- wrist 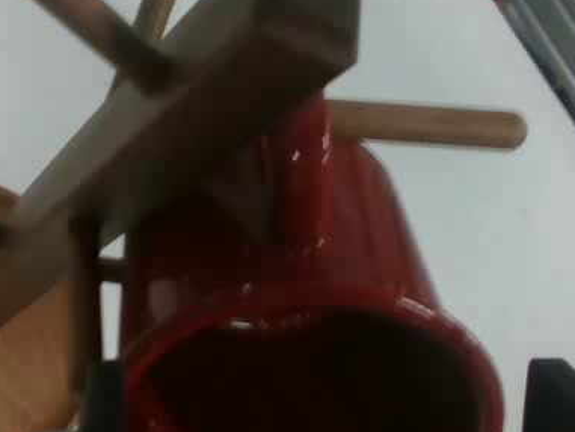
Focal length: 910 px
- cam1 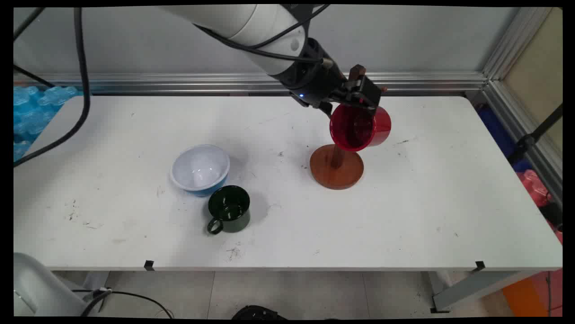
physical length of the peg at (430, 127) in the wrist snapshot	1.7 in.
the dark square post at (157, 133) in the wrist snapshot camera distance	8.2 in.
